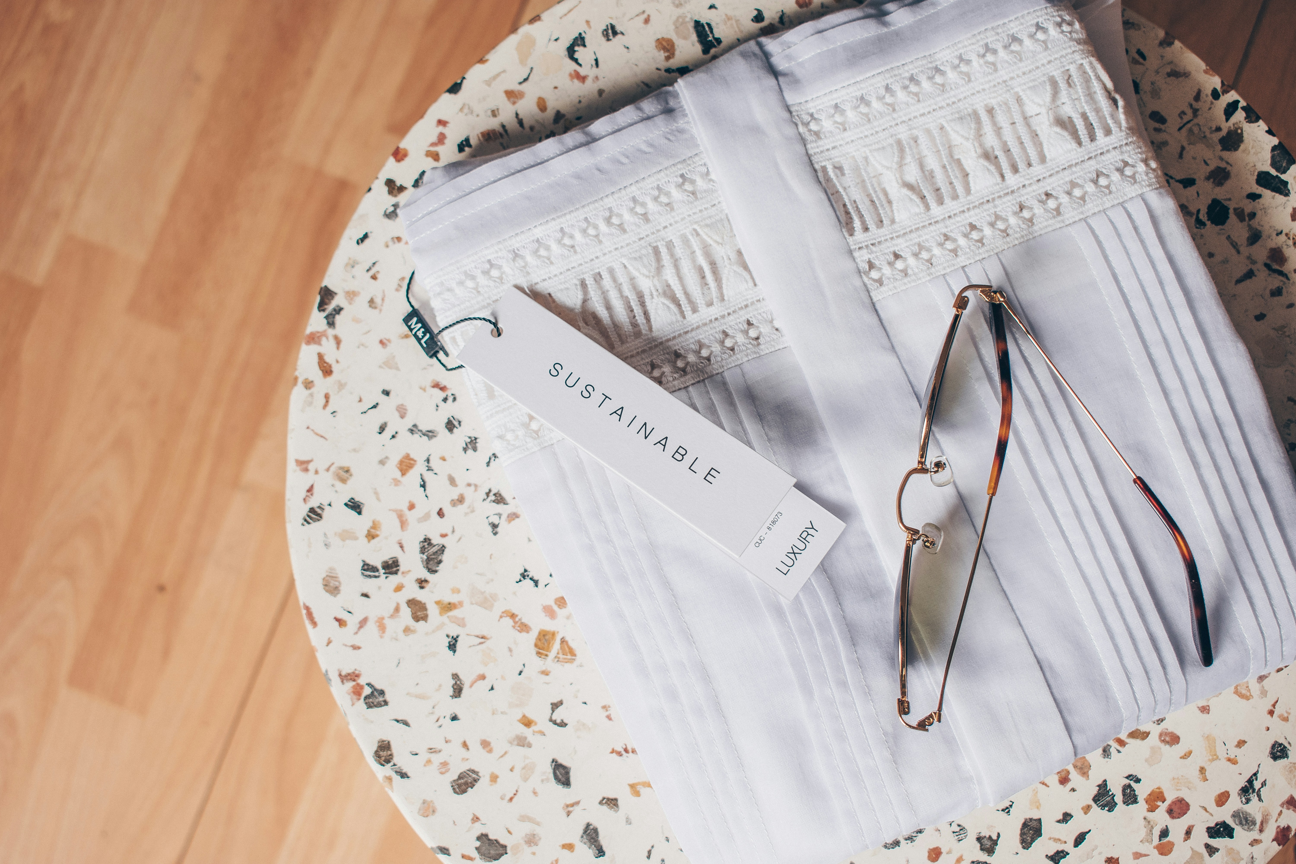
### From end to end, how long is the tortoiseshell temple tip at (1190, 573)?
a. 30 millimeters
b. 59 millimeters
b.

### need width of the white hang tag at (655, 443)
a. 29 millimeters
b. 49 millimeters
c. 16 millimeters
a.

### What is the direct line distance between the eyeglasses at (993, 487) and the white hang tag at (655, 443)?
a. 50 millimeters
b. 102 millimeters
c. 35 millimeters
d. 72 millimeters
b.

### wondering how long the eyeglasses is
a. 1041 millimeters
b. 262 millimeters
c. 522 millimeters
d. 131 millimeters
d.

